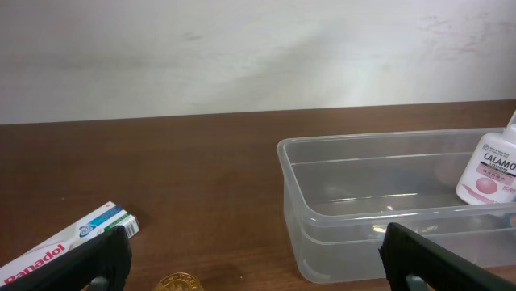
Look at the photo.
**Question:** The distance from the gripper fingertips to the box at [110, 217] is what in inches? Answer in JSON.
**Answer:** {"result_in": 10.7}

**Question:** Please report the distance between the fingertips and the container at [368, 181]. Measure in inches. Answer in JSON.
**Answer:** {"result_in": 11.5}

